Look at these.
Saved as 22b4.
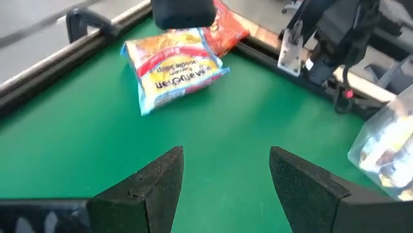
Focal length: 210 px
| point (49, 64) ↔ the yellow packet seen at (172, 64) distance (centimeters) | 15.8 |
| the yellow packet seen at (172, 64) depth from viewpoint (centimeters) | 30.7 |
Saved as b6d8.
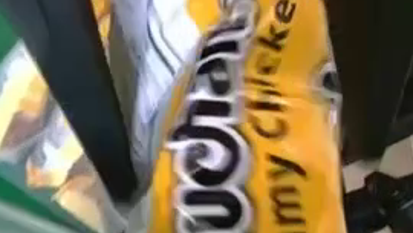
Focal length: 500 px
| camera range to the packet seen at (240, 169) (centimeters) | 7.1 |
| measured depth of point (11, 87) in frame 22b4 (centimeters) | 23.4 |
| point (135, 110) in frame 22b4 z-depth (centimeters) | 28.0 |
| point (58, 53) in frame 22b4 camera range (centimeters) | 28.1 |
